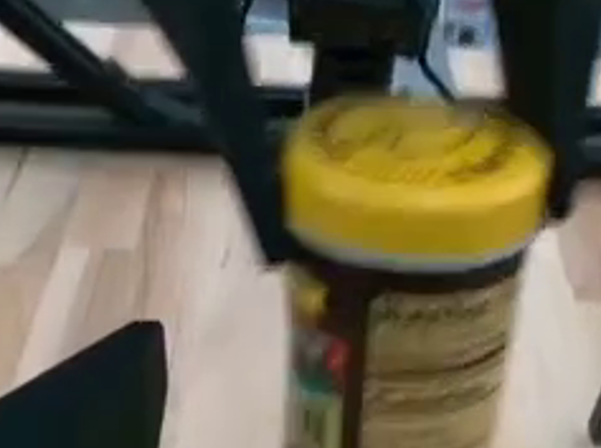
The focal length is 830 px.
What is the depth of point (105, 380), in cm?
8.5
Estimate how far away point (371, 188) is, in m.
0.14
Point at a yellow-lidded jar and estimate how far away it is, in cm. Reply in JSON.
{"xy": [414, 175], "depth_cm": 13.7}
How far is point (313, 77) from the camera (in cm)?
56.7
